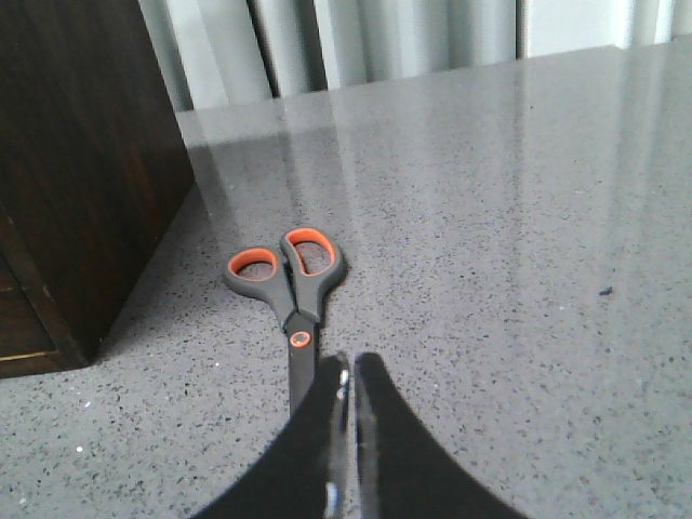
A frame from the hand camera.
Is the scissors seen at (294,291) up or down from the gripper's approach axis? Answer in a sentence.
In the tool frame, pointing straight at the scissors seen at (294,291) requires the gripper to move down.

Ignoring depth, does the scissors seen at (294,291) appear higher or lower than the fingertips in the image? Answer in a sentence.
In the image, the scissors seen at (294,291) appears higher than the fingertips.

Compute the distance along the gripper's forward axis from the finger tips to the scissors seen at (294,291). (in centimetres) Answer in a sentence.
Along where the gripper points, the separation between its tips and the scissors seen at (294,291) is 19 centimetres.

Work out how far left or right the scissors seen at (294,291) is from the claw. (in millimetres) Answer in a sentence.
The TCP must translate sideways to align with the scissors seen at (294,291), by 32 millimetres to the left.

